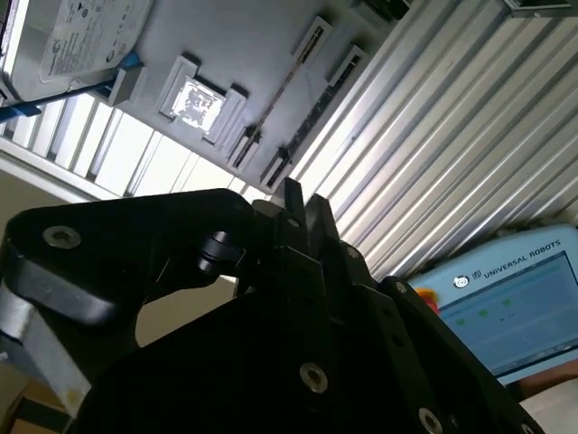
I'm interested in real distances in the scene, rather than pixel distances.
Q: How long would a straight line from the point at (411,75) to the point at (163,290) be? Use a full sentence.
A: Going straight from the point at (411,75) to the point at (163,290) covers 299 mm.
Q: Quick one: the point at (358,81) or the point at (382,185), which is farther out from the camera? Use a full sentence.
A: Checking the point at (382,185) against the point at (358,81), the farther from the camera turns out to be the point at (382,185).
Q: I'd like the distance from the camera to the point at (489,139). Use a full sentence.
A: The estimated depth of the point at (489,139) from the camera is 345 mm.
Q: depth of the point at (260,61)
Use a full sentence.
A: From where the picture was taken, the point at (260,61) is about 301 mm away.
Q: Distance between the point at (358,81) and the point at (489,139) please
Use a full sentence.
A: The point at (358,81) and the point at (489,139) sit about 142 mm from each other.
